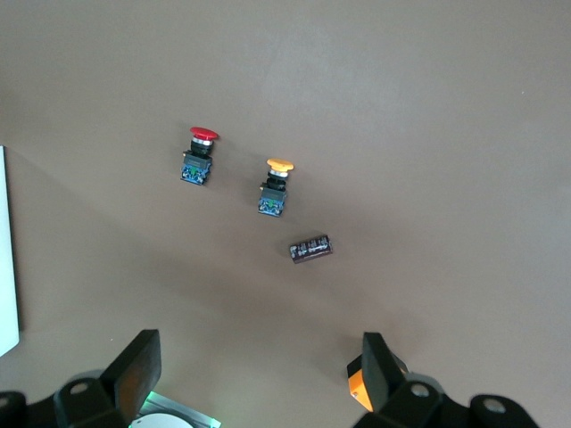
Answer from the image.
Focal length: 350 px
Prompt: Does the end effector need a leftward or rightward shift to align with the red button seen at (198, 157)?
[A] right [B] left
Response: [B] left

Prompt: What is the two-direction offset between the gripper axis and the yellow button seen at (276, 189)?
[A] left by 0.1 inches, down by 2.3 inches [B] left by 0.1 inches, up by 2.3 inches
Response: [B] left by 0.1 inches, up by 2.3 inches

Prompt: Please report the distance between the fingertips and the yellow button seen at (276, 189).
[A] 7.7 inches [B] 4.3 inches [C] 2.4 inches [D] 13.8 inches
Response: [D] 13.8 inches

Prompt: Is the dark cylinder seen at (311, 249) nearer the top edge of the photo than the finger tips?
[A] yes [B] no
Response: [A] yes

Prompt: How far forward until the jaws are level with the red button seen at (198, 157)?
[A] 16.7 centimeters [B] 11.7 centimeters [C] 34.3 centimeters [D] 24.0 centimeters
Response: [C] 34.3 centimeters

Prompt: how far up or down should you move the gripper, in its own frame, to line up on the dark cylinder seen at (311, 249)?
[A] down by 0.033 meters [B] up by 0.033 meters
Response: [A] down by 0.033 meters

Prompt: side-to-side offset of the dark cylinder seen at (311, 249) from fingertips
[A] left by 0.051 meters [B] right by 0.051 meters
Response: [B] right by 0.051 meters

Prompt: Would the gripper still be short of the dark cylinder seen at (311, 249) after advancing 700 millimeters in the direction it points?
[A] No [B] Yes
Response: [A] No

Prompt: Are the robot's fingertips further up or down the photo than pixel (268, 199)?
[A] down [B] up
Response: [A] down

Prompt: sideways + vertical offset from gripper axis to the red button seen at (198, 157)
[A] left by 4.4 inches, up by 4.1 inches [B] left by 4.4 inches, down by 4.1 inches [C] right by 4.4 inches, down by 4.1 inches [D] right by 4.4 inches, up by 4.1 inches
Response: [A] left by 4.4 inches, up by 4.1 inches

